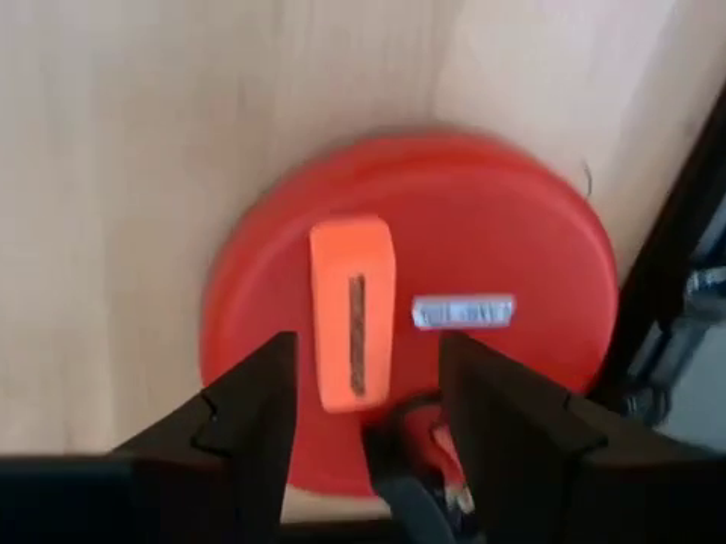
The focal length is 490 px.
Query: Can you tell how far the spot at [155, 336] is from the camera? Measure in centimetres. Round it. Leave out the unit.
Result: 16
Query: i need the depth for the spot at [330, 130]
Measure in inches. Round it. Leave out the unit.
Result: 6
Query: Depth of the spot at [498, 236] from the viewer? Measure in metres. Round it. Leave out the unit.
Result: 0.15
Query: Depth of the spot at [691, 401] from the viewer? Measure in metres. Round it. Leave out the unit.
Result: 0.21
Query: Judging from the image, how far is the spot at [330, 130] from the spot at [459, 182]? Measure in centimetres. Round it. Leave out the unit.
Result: 4
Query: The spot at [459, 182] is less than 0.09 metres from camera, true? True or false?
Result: False.
